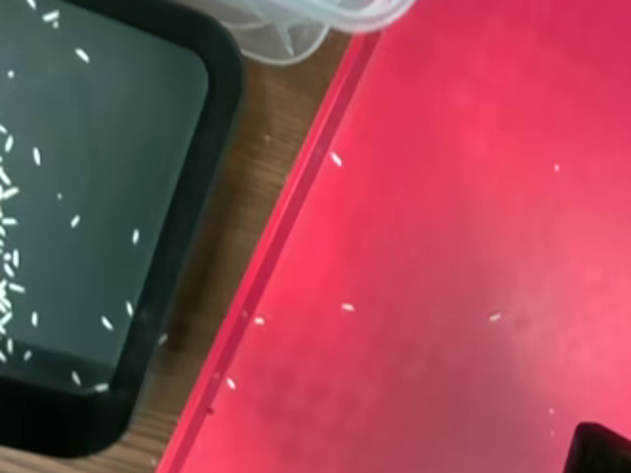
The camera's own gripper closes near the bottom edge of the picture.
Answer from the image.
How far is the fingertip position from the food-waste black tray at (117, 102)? about 8.0 inches
